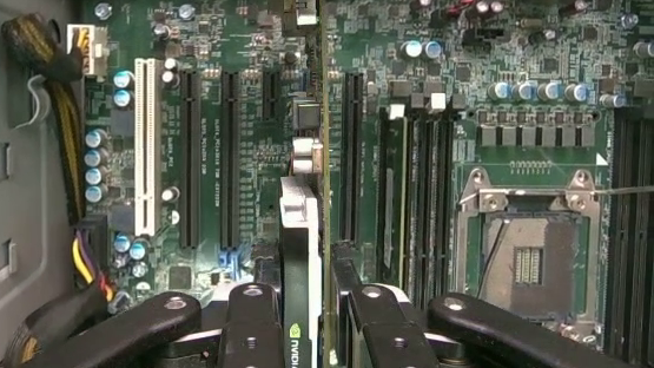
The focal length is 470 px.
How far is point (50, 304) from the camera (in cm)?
18.0
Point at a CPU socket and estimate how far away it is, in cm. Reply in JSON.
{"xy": [524, 254], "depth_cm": 24.0}
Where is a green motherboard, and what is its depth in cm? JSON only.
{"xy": [454, 64], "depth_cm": 23.7}
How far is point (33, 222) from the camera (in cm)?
20.0
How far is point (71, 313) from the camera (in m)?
0.179
